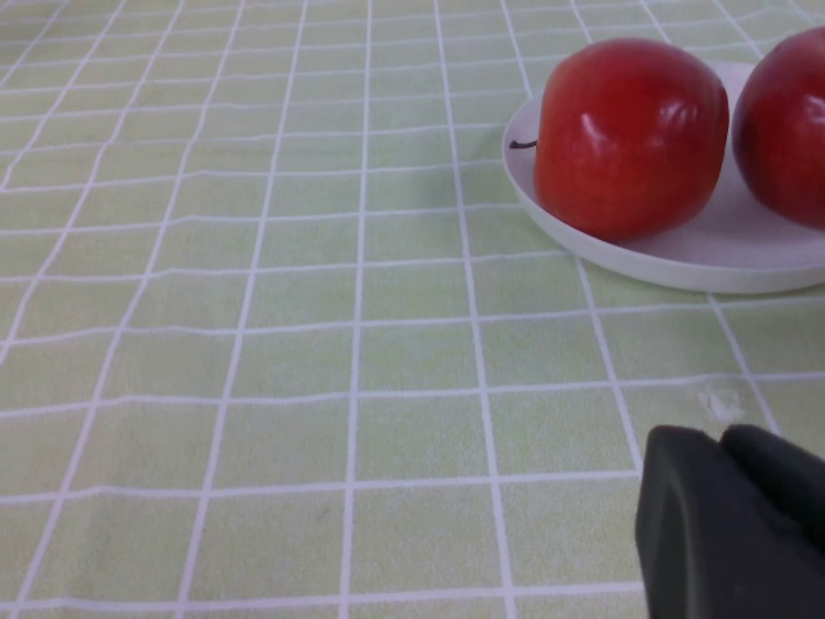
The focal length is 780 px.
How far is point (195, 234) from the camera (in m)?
0.38
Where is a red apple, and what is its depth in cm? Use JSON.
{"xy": [777, 132], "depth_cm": 31.7}
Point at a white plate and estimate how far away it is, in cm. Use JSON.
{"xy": [737, 248], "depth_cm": 34.0}
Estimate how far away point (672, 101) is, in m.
0.29
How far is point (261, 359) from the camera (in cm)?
30.9
